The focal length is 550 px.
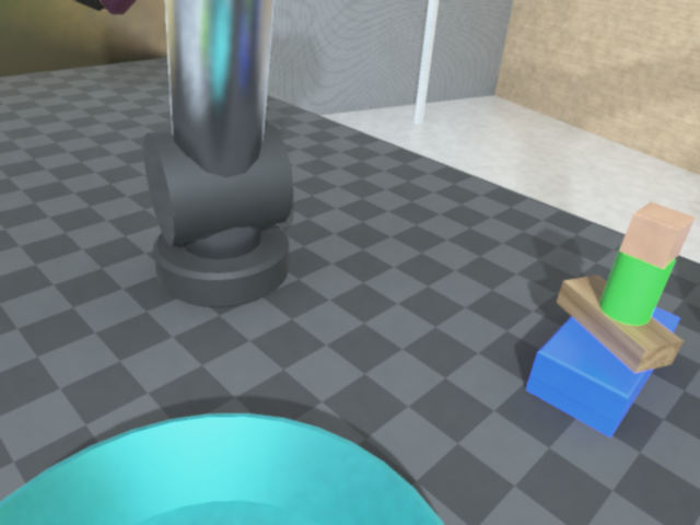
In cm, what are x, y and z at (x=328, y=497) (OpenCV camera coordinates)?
(-1.2, 12.8, 30.2)

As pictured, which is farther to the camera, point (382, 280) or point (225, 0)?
point (382, 280)

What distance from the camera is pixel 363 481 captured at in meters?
0.29

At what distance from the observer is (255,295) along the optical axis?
0.47m

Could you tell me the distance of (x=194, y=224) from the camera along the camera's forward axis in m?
0.43

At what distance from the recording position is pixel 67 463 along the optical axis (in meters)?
0.28

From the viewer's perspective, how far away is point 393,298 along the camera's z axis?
0.50 m

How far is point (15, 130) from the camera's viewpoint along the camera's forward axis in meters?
0.79

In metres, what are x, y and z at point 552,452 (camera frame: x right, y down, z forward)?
(0.133, 0.124, 0.361)

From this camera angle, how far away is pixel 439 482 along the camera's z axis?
33.6cm

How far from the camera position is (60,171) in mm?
685

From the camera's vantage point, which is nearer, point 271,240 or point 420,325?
point 420,325

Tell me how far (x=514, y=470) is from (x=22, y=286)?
425 millimetres

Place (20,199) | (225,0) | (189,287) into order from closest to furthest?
1. (225,0)
2. (189,287)
3. (20,199)

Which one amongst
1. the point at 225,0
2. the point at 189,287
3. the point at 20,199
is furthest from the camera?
the point at 20,199

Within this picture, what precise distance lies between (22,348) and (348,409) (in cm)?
25.0

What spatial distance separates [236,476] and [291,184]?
234 mm

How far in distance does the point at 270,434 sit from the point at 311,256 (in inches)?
10.24

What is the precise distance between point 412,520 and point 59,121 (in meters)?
0.81

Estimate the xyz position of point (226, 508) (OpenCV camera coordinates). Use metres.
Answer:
(-0.069, 0.137, 0.308)

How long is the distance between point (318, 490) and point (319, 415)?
75mm

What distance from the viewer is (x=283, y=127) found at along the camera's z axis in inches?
34.40
